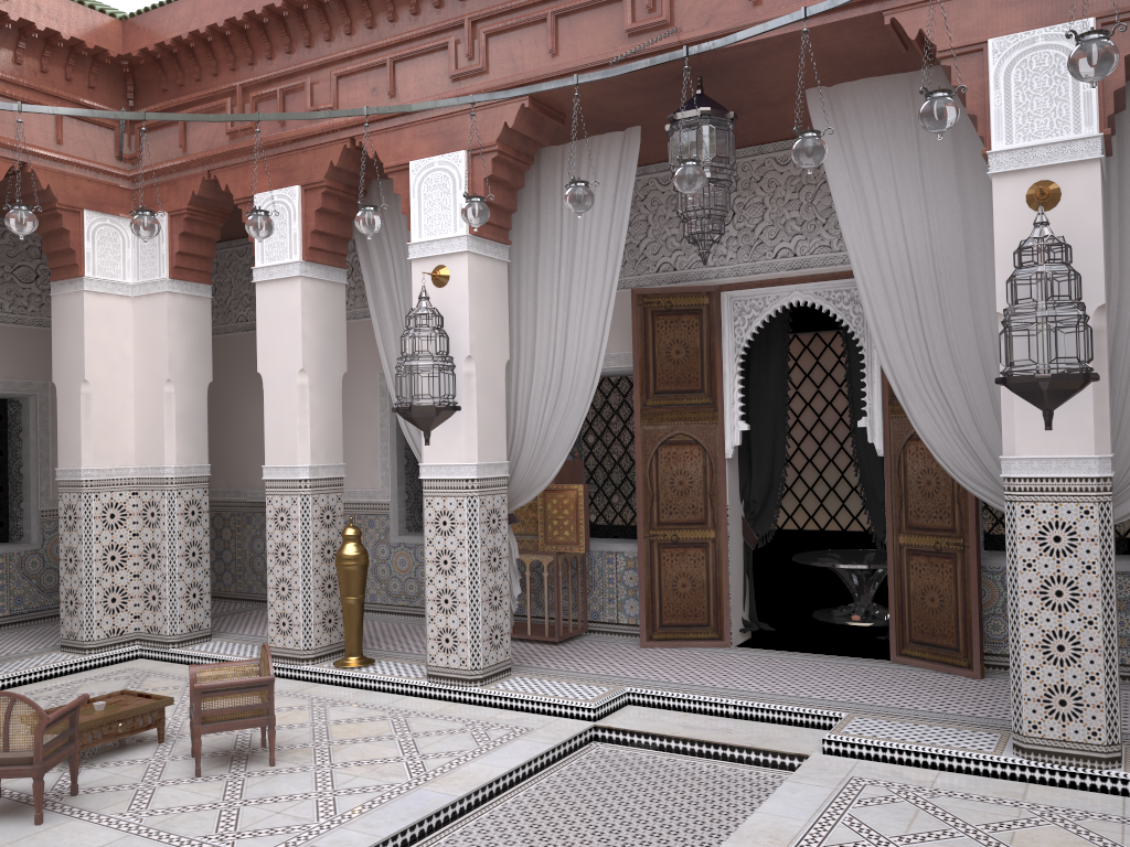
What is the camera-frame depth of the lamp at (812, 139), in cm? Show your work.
Edge pixels: (805, 8), (793, 161)
Real size across the view ≈ 34.1 cm
Size in the image = √((805 - 793)² + (161 - 8)²) = 153 px
Focal length ≈ 980 px
Distance from the camera = focal length · real size / size in the image = 980 · 34.1 / 153 = 218.4 cm
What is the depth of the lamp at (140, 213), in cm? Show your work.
Edge pixels: (145, 120), (140, 239)
Real size across the view ≈ 33.4 cm
Size in the image = √((145 - 140)² + (239 - 120)²) = 119 px
Distance from the camera = focal length · real size / size in the image = 980 · 33.4 / 119 = 275.1 cm
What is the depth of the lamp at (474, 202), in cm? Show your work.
Edge pixels: (474, 104), (464, 222)
Real size across the view ≈ 32.5 cm
Size in the image = √((474 - 464)² + (222 - 104)²) = 118 px
Distance from the camera = focal length · real size / size in the image = 980 · 32.5 / 118 = 269.9 cm
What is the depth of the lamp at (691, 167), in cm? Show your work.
Edge pixels: (685, 45), (685, 194)
Real size across the view ≈ 36.0 cm
Size in the image = 194 - 45 = 149 px
Distance from the camera = focal length · real size / size in the image = 980 · 36.0 / 149 = 236.8 cm
